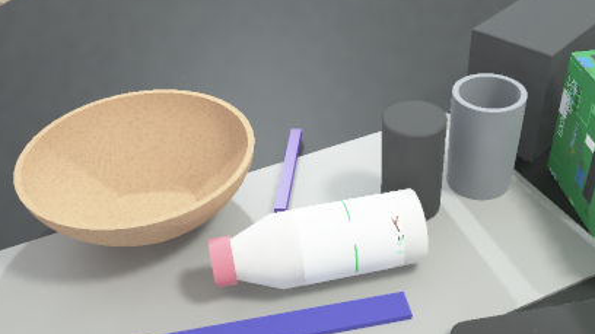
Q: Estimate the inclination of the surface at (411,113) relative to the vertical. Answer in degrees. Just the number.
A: 90
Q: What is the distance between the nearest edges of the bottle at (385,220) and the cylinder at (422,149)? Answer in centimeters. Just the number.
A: 0.5
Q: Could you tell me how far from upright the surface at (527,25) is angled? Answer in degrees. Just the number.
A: 90
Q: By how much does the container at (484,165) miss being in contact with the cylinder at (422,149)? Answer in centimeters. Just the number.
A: 1.3
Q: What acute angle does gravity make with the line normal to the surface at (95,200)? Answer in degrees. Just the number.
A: 37
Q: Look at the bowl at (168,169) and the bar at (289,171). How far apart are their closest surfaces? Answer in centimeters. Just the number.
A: 3.1
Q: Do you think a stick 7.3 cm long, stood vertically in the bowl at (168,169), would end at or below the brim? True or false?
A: False.
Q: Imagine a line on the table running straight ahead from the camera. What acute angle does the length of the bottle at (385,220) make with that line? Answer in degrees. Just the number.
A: 82
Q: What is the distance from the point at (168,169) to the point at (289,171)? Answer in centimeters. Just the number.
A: 9.2
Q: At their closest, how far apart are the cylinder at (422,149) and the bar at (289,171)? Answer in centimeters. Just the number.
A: 6.7
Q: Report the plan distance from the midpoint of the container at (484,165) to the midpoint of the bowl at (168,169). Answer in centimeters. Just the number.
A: 24.0
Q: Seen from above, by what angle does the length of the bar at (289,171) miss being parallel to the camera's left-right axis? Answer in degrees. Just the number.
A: 83
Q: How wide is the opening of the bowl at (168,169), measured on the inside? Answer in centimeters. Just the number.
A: 14.9
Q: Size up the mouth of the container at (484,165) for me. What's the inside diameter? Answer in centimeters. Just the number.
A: 4.2
